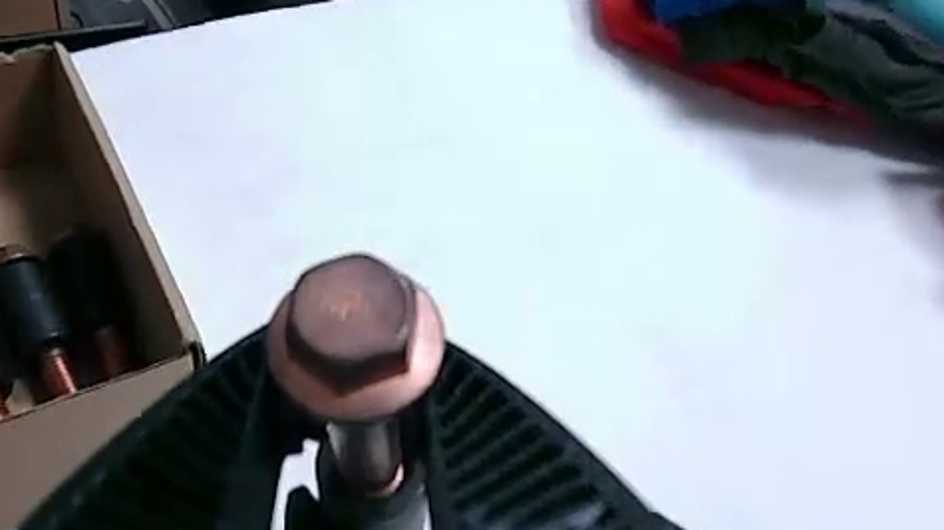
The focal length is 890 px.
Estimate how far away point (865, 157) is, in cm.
43.3
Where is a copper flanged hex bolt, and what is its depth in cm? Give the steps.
Pixel: (358, 332)
Opposite edges: (268, 339), (422, 393)
Apparent size = √((422 - 268)² + (393 - 339)²) = 163 px
Real size ≈ 2.1 cm
Depth = focal length · real size / apparent size = 890 · 2.1 / 163 = 11.5 cm
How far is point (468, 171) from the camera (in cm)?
40.2
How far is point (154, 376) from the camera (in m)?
0.256
